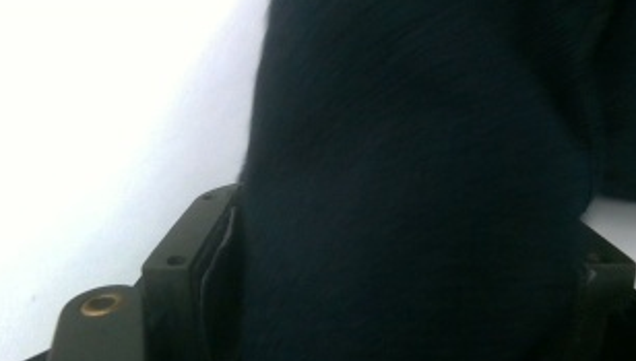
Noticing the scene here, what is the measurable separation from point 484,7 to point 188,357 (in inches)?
3.44

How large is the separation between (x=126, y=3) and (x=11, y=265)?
4.62 inches

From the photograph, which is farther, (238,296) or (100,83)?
(100,83)

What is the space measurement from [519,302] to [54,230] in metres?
0.142

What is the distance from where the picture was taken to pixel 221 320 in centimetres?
7.9

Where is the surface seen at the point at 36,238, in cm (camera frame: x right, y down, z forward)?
(-9.2, 1.9, 14.7)

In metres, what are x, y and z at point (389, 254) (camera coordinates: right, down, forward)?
(0.012, 0.012, 0.073)

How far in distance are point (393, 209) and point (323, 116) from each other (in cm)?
2.3

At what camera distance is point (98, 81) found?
0.578ft

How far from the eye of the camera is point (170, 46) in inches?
7.08

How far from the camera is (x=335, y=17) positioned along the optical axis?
0.285 feet

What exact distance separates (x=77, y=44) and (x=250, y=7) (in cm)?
7.4

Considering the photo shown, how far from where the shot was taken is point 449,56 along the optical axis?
8.5 cm

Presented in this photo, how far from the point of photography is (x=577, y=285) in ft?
0.232

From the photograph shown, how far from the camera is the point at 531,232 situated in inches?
2.92

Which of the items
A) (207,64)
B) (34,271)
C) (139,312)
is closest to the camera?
(139,312)

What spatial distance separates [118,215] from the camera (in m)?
0.147

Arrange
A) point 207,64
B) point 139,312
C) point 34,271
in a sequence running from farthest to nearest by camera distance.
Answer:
point 207,64 → point 34,271 → point 139,312

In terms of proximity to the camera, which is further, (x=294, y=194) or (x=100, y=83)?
(x=100, y=83)

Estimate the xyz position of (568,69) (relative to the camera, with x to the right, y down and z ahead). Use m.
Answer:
(0.066, -0.030, 0.118)

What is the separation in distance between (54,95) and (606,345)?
0.629 ft

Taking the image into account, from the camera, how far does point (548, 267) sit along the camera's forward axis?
0.072m

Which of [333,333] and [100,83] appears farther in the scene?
[100,83]
